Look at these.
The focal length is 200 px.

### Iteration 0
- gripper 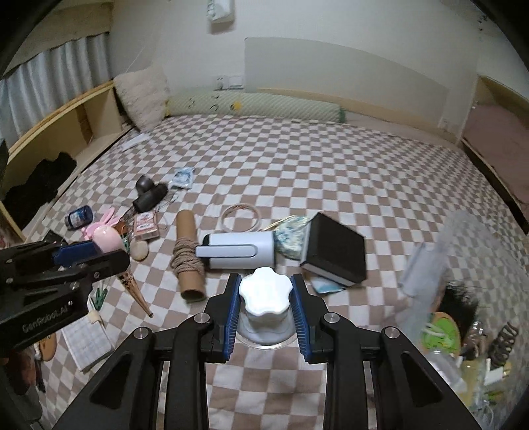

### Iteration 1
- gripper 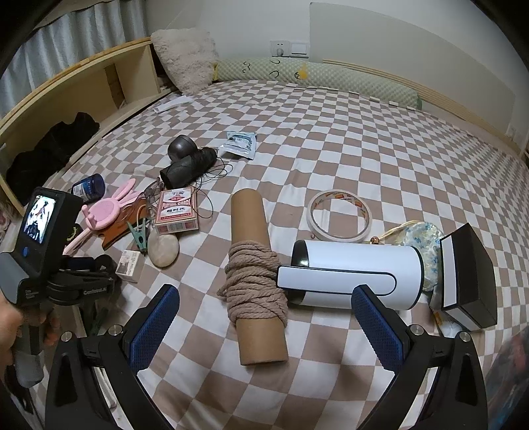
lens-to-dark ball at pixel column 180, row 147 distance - 32.7 cm.
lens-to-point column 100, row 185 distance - 30.6 cm.
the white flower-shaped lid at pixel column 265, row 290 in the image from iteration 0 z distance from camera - 10.1 cm.
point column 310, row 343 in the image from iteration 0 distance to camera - 6.7 cm.
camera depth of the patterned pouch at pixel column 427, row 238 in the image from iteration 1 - 20.1 cm.
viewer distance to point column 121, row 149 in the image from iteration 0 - 65.7 cm.
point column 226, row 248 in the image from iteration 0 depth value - 33.2 cm.
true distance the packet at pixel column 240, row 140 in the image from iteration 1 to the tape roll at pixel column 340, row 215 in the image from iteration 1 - 22.7 cm.
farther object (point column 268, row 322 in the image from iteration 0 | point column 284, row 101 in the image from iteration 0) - Point column 284, row 101 in the image from iteration 0.
